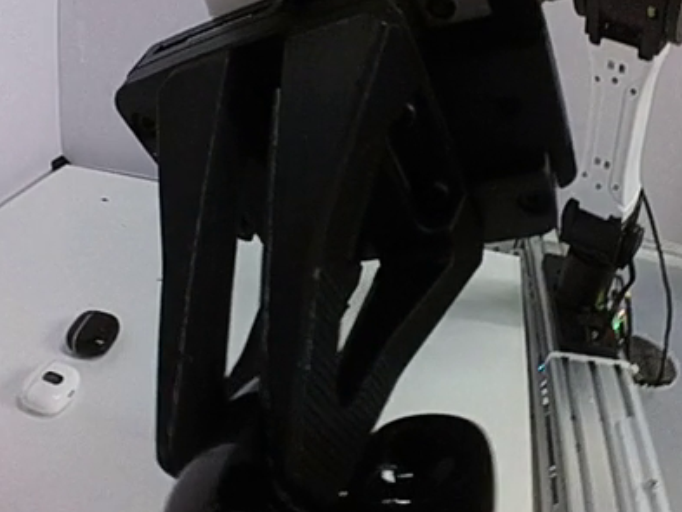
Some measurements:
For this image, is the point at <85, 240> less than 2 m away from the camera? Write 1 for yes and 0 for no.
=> 1
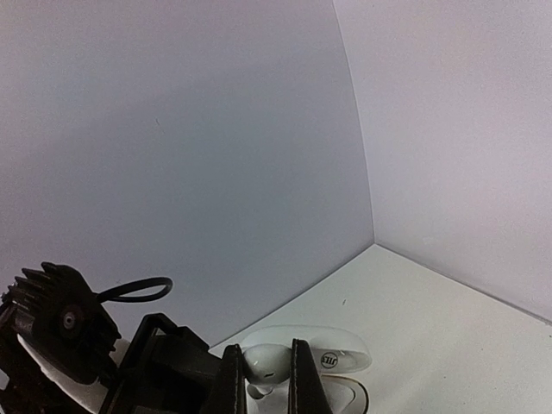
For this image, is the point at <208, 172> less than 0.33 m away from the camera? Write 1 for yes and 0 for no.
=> 0
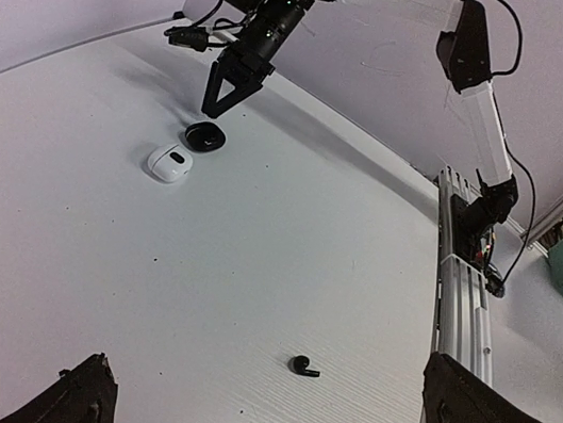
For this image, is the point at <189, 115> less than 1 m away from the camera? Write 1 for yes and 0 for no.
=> 1
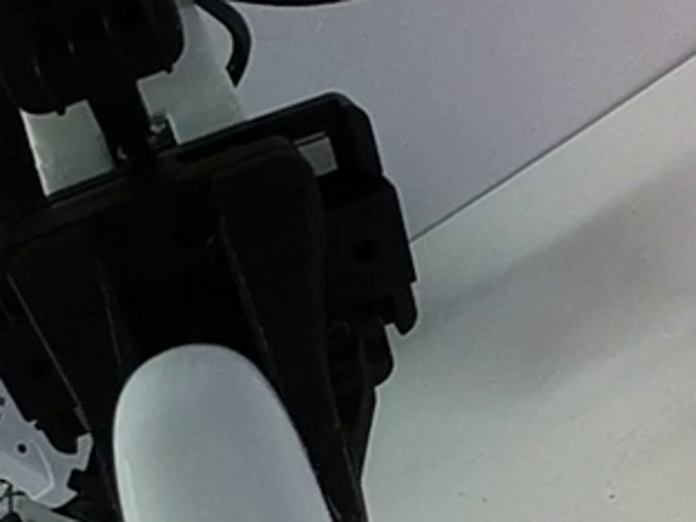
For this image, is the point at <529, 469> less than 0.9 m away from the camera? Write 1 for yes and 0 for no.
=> 1
